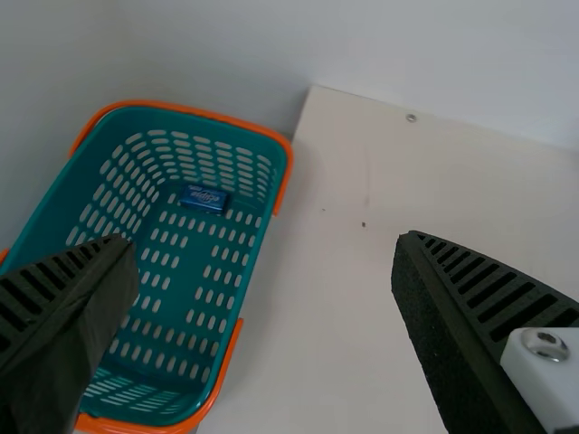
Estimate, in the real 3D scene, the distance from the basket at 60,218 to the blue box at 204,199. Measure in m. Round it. 0.24 meters
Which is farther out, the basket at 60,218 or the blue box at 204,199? The blue box
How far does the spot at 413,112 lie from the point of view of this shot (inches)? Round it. 23 inches
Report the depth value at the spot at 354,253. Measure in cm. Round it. 46 centimeters
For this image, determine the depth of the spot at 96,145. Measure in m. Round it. 0.46 meters
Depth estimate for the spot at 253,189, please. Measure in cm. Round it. 61 centimeters
